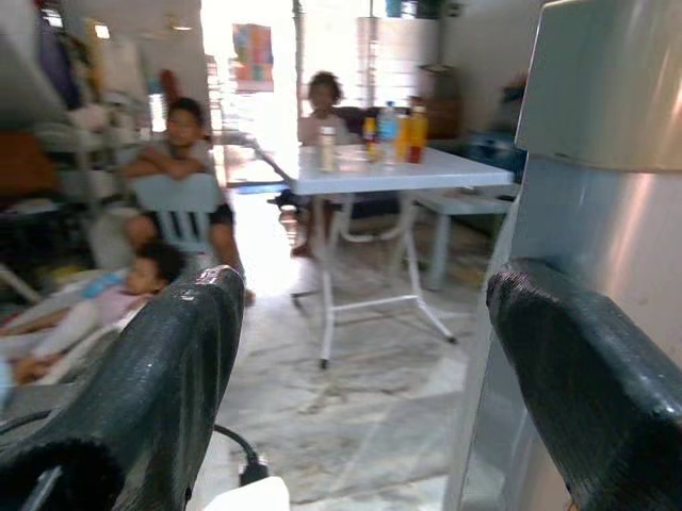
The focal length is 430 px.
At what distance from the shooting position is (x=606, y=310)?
6.9 centimetres

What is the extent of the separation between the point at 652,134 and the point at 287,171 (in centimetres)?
123.8

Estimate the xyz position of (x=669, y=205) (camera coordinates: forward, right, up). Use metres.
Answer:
(0.089, 0.069, 0.009)

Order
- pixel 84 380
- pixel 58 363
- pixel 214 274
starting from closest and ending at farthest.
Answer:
pixel 84 380
pixel 214 274
pixel 58 363

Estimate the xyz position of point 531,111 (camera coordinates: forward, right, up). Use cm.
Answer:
(10.8, 4.8, 3.5)

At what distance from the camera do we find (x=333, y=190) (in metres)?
1.21

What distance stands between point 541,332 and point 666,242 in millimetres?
41

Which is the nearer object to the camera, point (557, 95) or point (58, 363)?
point (557, 95)

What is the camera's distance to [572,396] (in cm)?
6.9

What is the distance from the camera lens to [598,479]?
0.210ft

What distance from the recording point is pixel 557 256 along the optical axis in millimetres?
98

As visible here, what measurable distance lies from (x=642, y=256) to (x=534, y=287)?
31 millimetres

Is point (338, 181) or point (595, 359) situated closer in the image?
point (595, 359)

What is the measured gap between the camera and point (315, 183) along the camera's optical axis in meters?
1.19

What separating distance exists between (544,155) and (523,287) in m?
0.04

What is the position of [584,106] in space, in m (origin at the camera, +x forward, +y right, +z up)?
(0.091, 0.052, 0.031)

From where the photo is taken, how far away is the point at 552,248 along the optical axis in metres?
0.10

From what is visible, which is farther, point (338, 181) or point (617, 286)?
point (338, 181)

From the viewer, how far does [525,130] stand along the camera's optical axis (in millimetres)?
111

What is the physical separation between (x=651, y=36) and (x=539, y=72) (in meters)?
0.03

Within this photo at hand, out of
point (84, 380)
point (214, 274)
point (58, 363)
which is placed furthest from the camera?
point (58, 363)

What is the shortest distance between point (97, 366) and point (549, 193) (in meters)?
0.10

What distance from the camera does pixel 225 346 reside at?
0.288ft
